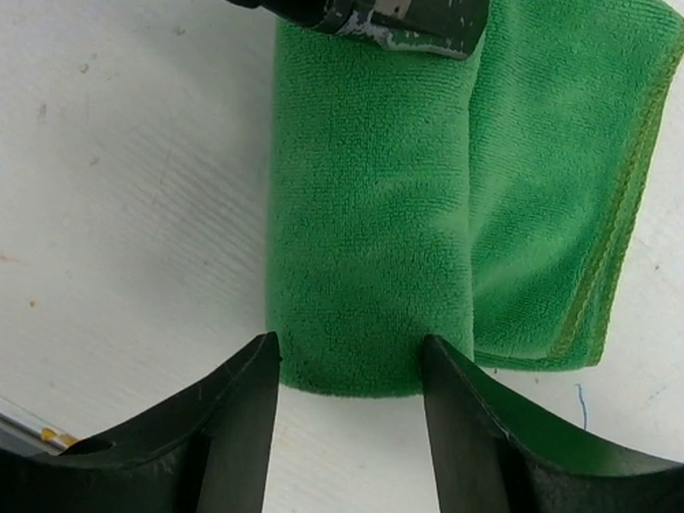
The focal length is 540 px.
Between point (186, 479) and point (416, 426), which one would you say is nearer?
point (186, 479)

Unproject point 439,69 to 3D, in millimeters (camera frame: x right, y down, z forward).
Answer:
(27, -51, 149)

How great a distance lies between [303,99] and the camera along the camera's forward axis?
149mm

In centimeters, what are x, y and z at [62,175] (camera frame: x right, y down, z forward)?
(-10.3, -3.0, 20.0)

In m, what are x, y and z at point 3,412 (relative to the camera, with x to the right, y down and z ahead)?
(-0.141, 0.065, 0.222)

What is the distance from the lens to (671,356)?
221mm

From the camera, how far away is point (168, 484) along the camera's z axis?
6.2 cm

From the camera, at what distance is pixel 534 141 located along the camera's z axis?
7.24 inches

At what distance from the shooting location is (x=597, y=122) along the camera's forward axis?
0.602ft

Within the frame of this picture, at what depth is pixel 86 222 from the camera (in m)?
0.204

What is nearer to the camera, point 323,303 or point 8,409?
point 323,303

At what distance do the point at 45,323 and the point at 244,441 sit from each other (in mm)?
149

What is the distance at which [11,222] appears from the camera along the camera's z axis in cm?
20.4

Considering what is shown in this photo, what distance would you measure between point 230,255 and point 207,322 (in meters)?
0.029

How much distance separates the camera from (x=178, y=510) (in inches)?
2.57

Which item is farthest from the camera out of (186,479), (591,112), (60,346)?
(60,346)

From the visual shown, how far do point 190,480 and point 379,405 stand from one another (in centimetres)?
16.2

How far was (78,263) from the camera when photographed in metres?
0.208

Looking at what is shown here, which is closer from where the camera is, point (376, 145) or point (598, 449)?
point (598, 449)

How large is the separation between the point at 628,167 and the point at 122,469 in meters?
0.188

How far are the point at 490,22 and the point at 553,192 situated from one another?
2.36 inches

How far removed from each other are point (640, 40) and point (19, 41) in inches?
8.19

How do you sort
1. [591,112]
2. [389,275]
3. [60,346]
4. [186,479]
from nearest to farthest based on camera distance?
[186,479]
[389,275]
[591,112]
[60,346]
